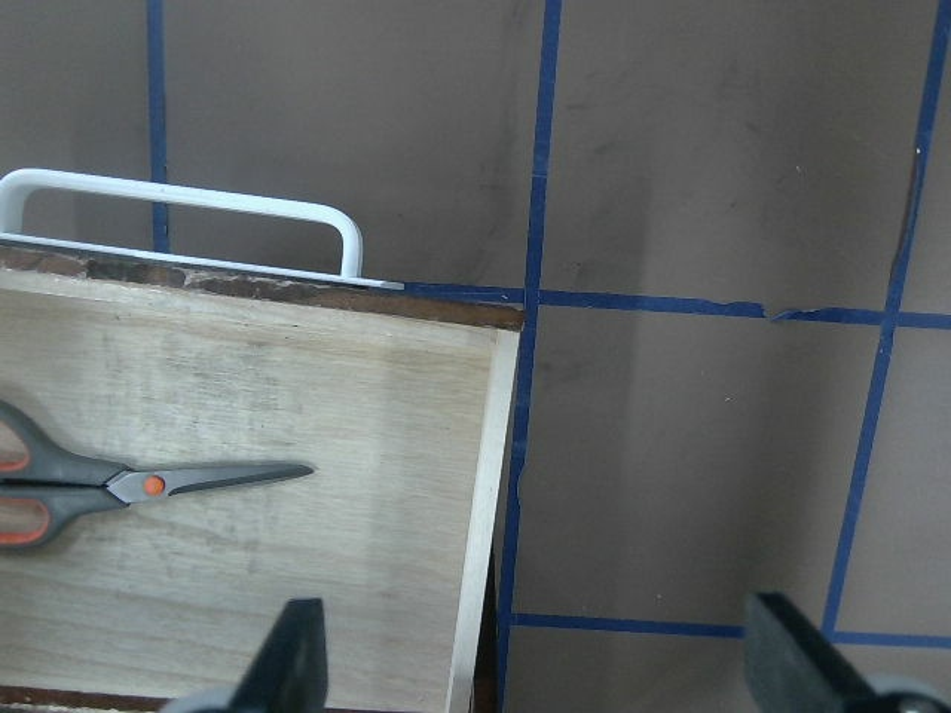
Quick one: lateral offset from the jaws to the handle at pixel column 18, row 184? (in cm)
Left: 21.2 cm.

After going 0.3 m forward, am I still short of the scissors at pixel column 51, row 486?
No.

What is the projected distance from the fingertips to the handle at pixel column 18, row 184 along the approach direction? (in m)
0.149 m.

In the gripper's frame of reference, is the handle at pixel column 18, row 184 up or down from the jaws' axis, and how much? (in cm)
Up: 12.0 cm.

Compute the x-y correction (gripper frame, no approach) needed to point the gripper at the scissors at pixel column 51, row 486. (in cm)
Left: 22.5 cm / down: 2.2 cm.

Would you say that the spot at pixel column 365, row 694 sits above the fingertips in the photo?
No.

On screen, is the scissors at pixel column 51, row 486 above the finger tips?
Yes.

